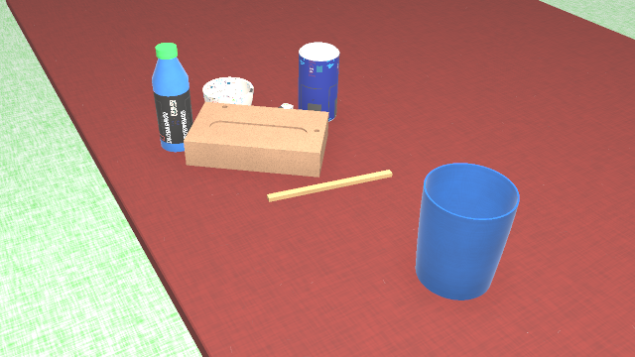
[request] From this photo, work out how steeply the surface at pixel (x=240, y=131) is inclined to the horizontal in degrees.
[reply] 6°.
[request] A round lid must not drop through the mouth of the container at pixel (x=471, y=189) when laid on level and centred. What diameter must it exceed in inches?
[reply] 4.0 inches.
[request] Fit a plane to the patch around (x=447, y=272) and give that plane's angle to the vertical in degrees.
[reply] 3°.
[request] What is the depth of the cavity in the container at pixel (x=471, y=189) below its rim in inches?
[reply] 4.9 inches.
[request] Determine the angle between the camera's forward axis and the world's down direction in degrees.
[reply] 54°.
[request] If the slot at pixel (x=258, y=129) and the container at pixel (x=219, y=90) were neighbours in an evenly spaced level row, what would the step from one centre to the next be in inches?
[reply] 6.2 inches.
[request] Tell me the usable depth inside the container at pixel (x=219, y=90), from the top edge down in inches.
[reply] 1.2 inches.
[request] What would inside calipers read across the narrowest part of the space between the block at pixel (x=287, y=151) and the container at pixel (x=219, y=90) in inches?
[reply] 0.9 inches.
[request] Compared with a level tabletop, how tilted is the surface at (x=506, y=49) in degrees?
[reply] 0°.
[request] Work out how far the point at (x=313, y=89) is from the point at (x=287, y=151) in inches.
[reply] 5.9 inches.
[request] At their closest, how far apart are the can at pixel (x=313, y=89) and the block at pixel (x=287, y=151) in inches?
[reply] 1.1 inches.
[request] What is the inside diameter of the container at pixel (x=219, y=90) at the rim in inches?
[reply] 3.0 inches.
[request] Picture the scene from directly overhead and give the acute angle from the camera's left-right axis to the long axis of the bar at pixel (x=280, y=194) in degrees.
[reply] 21°.
